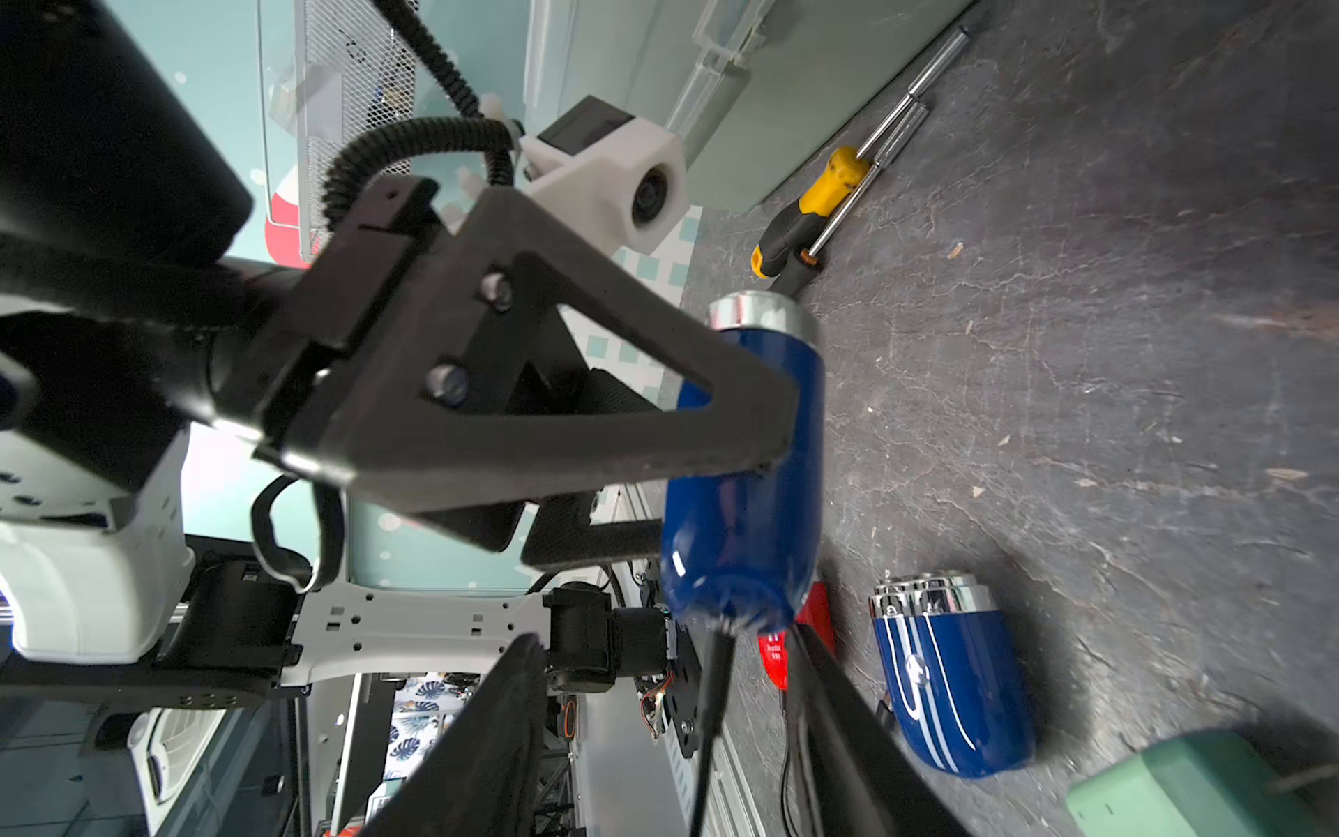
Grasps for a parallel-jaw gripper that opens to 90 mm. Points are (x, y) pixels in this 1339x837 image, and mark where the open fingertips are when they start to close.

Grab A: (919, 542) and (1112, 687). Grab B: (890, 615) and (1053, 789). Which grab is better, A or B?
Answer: B

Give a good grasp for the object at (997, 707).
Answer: [[927, 561], [998, 795]]

